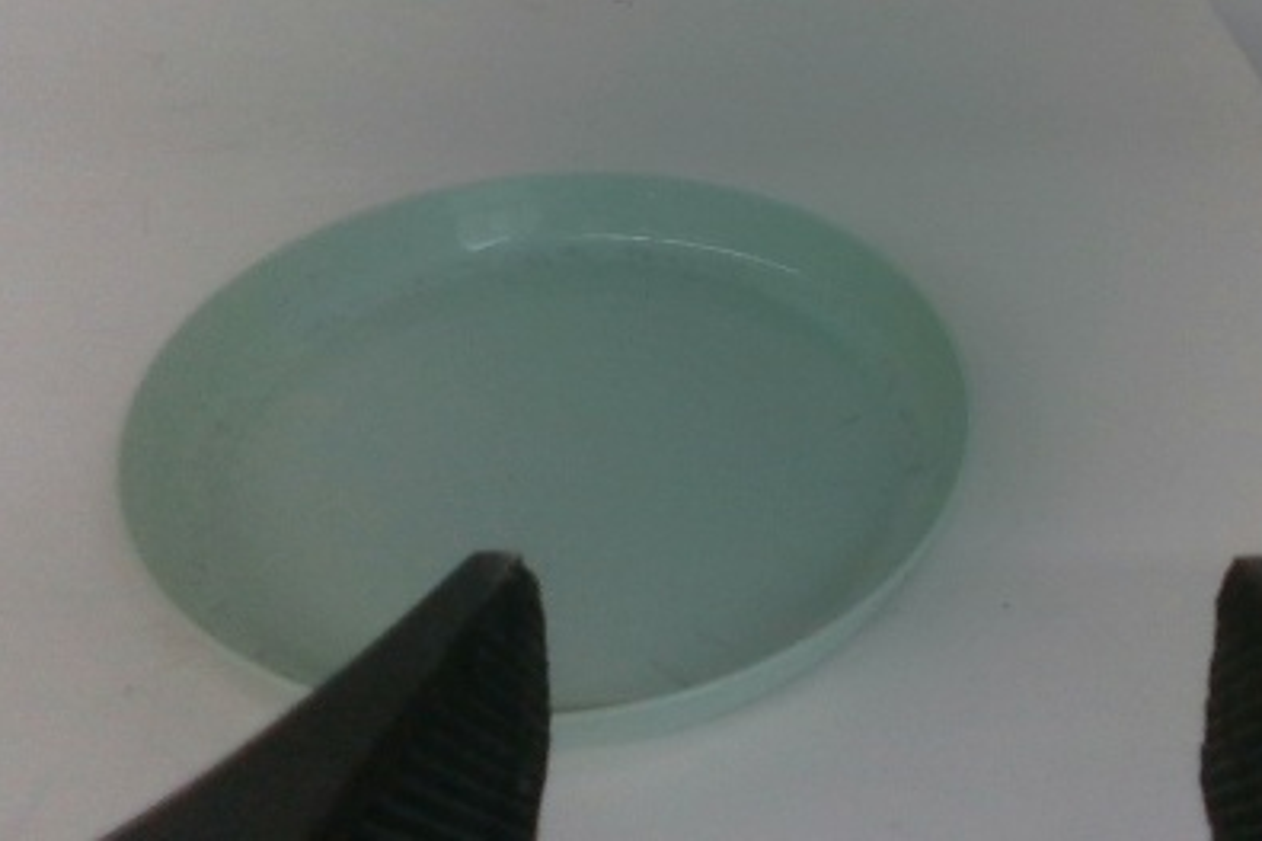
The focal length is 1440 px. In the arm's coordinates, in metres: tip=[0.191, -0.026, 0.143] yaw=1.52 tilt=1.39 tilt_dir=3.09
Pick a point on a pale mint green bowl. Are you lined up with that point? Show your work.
Pale mint green bowl: pixel (595, 372)
Spot straight below the gripper: below the picture
Offset right in the picture ≈ -0.059 m
Offset up in the picture ≈ 0.212 m
Picture right, in the arm's axes = (cos(yaw), sin(yaw)) = (cos(1.52), sin(1.52)) = (0.051, 0.999)
Picture up, in the arm's axes = (-sin(yaw), cos(yaw)) = (-0.999, 0.051)
Move = offset right * picture right + offset up * picture up = -0.059 * (0.051, 0.999) + 0.212 * (-0.999, 0.051) = (-0.215, -0.048) m
Goal = tip + move = (0.191, -0.026) + (-0.215, -0.048) = (-0.024, -0.074) m
Length of the move = sqrt((-0.215)^2 + (-0.048)^2) = 0.220 m
Lined up (within 0.02 m)? 0.220 >= 0.02, so no
